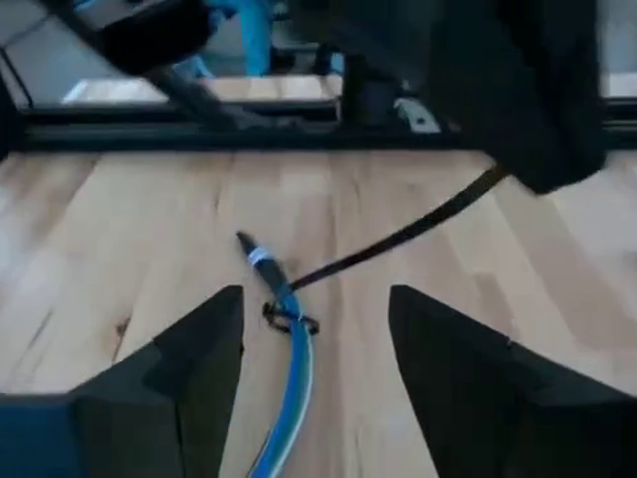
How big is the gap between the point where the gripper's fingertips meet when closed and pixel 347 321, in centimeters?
16.2

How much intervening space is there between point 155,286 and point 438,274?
0.635ft

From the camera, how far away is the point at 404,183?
0.387 m

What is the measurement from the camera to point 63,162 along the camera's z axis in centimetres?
40.2

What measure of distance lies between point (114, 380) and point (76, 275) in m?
0.271

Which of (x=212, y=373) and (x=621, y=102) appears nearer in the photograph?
(x=212, y=373)

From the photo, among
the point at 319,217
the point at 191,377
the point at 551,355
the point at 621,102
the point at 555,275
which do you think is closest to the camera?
the point at 191,377

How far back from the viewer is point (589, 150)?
0.082 meters

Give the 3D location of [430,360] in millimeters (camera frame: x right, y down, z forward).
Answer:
(22, 24, 87)

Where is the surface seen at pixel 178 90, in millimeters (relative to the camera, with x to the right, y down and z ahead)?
(-129, -136, 383)

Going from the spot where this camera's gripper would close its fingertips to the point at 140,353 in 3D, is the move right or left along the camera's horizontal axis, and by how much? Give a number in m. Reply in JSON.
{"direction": "left", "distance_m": 0.029}

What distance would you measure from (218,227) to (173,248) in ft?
0.131

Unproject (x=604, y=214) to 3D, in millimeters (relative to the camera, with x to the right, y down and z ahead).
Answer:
(221, -19, 353)

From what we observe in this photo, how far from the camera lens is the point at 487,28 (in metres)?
0.082

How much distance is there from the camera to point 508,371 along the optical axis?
0.221 feet

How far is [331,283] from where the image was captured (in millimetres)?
293

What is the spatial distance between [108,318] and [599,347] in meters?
0.293

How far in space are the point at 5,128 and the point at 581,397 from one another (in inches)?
19.56

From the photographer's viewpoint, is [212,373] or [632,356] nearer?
[212,373]

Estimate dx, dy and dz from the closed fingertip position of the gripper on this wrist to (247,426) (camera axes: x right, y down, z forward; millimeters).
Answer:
(-36, 76, 104)

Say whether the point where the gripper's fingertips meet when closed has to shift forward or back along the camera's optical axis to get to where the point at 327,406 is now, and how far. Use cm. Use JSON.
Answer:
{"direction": "forward", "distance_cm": 11.4}

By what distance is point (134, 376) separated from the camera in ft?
0.196

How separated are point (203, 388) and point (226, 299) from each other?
3.0cm

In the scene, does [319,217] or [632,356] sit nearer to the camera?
[632,356]

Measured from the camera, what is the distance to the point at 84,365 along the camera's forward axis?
23.5 centimetres

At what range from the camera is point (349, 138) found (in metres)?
0.418

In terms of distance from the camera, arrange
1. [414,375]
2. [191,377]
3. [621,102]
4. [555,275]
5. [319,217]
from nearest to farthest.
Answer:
[191,377]
[414,375]
[555,275]
[319,217]
[621,102]
